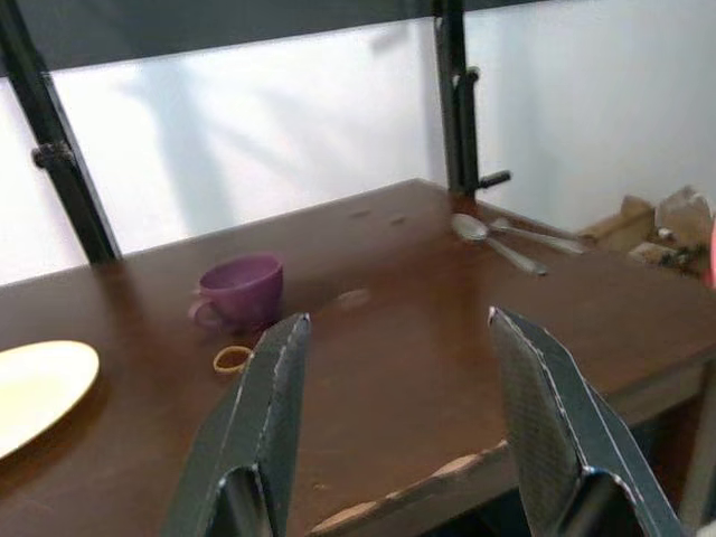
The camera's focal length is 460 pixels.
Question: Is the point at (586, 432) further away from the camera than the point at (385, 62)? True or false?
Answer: False.

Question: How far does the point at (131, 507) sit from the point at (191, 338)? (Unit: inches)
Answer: 7.6 in.

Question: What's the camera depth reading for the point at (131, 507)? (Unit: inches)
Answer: 11.4 in.

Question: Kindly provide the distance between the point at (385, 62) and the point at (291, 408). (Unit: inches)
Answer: 41.1 in.

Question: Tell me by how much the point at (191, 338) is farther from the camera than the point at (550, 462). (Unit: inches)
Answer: 15.4 in.

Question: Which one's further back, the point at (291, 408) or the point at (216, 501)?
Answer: The point at (291, 408).

